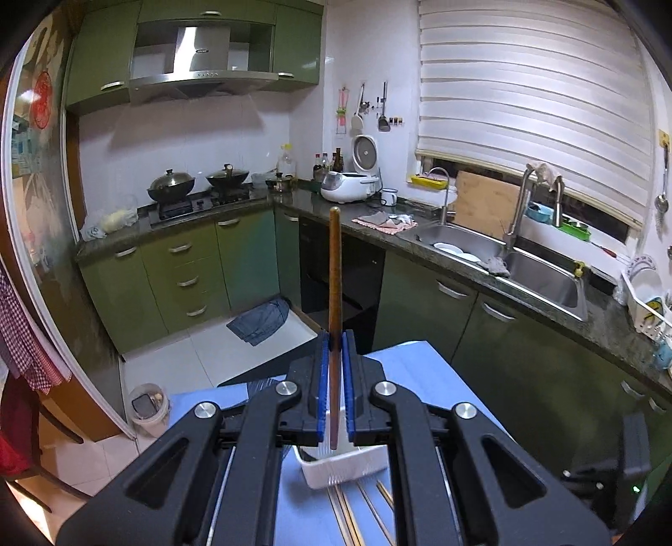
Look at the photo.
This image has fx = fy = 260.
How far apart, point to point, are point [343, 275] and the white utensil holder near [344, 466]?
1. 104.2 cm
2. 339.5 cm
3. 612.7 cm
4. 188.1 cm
1
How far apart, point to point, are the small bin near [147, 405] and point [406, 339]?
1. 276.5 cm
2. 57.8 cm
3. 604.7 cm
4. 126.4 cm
4
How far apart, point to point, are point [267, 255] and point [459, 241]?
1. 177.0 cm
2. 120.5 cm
2
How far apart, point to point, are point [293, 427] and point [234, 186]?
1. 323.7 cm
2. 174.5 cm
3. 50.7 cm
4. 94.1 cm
2
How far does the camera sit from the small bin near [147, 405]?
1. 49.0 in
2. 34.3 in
2
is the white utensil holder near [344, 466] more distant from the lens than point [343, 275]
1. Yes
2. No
2
